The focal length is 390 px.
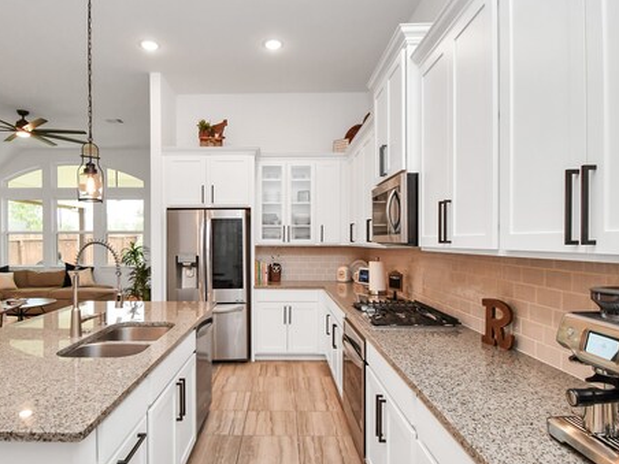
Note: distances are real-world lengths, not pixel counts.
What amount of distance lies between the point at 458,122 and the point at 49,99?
5.08 metres

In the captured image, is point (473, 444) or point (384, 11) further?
point (384, 11)

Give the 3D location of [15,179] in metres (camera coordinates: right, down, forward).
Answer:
(-5.77, -1.02, 7.17)

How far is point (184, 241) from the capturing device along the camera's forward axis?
3.96 meters

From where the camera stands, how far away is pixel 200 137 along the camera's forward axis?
4196mm

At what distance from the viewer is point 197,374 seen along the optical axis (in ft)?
8.04

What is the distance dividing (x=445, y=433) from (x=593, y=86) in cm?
96

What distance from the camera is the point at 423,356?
1.66 metres

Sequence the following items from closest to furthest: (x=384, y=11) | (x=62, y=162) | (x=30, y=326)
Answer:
(x=30, y=326), (x=384, y=11), (x=62, y=162)

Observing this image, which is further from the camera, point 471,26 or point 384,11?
point 384,11

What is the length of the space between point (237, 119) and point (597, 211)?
4195mm

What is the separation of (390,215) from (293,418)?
5.71ft

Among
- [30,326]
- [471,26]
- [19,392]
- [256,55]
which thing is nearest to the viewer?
[19,392]

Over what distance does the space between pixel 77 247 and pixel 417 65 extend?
7457 millimetres

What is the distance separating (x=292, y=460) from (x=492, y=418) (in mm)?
1677

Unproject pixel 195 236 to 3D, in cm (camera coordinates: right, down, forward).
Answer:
(-121, 5, 398)

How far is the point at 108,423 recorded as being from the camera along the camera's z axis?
112cm

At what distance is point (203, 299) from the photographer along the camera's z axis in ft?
13.0

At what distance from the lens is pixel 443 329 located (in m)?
2.14

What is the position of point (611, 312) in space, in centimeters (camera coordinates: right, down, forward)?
(63, 17, 87)

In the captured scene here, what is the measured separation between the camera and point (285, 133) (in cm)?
468

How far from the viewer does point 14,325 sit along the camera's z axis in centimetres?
203

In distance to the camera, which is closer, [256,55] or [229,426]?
[229,426]
